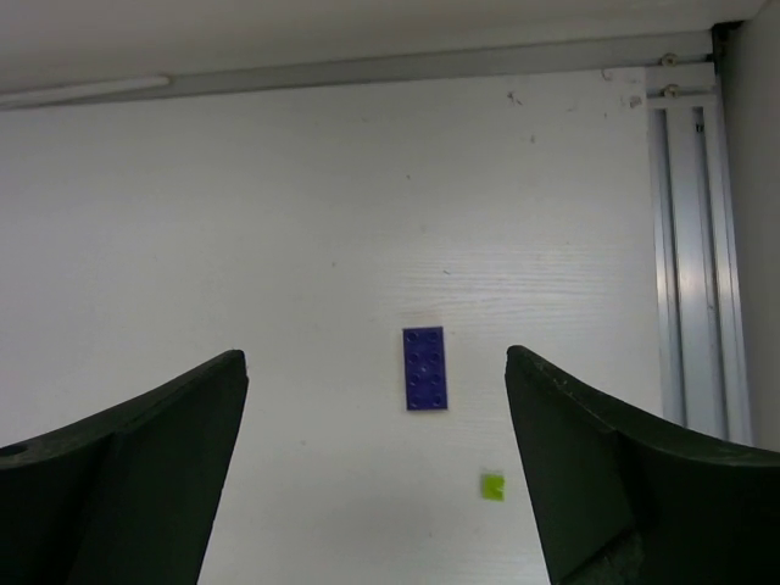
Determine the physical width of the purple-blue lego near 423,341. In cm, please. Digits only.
3.0
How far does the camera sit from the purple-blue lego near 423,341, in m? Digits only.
0.368
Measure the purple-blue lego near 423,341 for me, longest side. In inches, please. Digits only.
2.4
